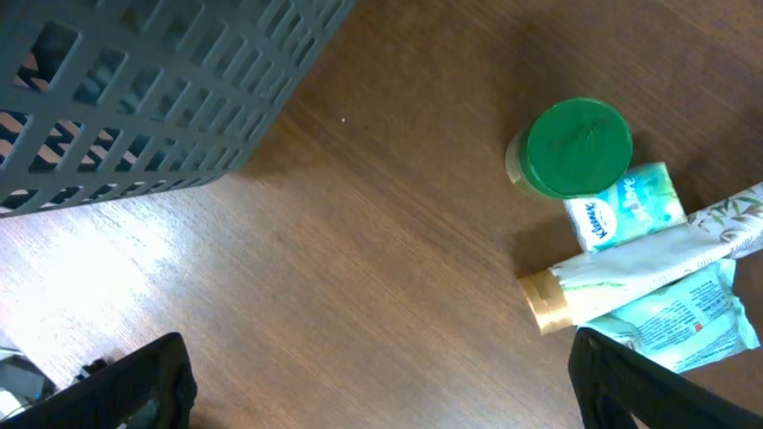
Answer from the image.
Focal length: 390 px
Pushing the green jar from its left side in the image, would it travel toward the middle or the edge of the photo?
the edge
Nudging the mint pouch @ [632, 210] sideways with fingers on its right side in the camera's view: toward the gripper or away from the gripper?
toward the gripper
Does the mint pouch fall inside the left half of the frame?
no
